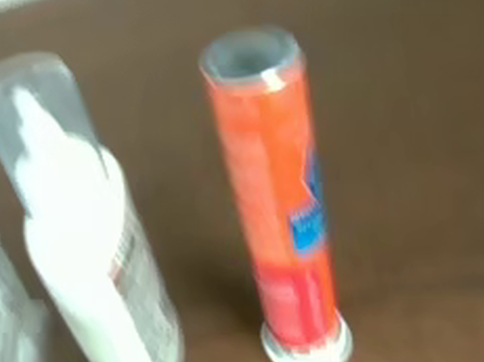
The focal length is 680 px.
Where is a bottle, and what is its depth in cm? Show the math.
Location: (93, 260)
Edge pixels: (30, 254), (134, 216)
Apparent size = √((134 − 30)² + (254 − 216)²) = 111 px
True size ≈ 3.8 cm
Distance = focal length × true size / apparent size = 680 × 3.8 / 111 = 23.3 cm
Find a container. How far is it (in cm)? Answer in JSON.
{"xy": [250, 59], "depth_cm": 19.1}
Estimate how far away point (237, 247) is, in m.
0.33
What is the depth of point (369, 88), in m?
0.40
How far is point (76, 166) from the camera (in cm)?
21.6
